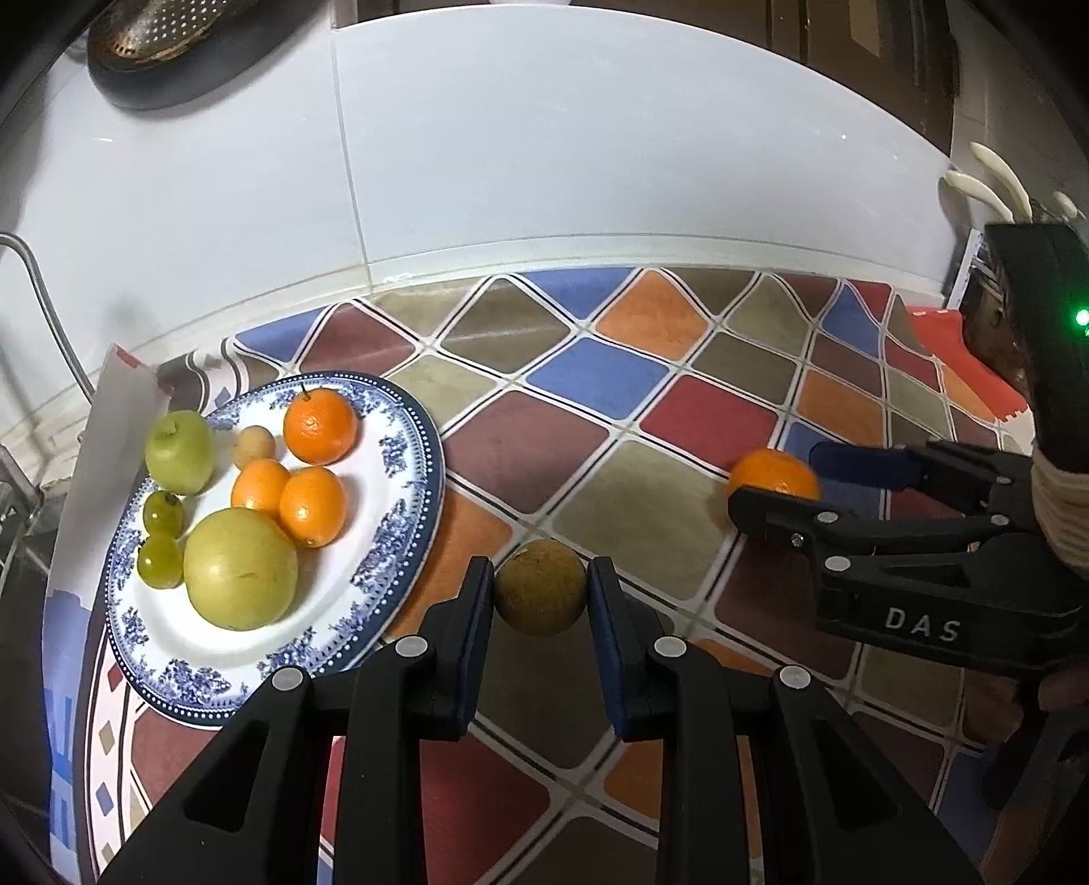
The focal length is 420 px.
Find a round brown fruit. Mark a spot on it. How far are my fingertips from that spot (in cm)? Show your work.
Where the fingertips would meet: at (539, 571), depth ≈ 13.1 cm
Round brown fruit: at (542, 582), depth ≈ 10.9 cm
Ahead = object depth − fingertip depth = 10.9 − 13.1 = -2.2 cm
Right of the fingertips ≈ 0.1 cm
Down from the fingertips ≈ -0.3 cm
Straight-line distance = √(ahead² + right² + down²) = √((-2.2)² + 0.1² + (-0.3)²) = 2.2 cm
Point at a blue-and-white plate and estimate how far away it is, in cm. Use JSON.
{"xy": [229, 665], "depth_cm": 11.8}
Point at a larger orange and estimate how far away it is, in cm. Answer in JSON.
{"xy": [766, 468], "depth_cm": 15.2}
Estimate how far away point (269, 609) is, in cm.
12.5
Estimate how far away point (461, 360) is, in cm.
26.8
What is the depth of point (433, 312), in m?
0.27
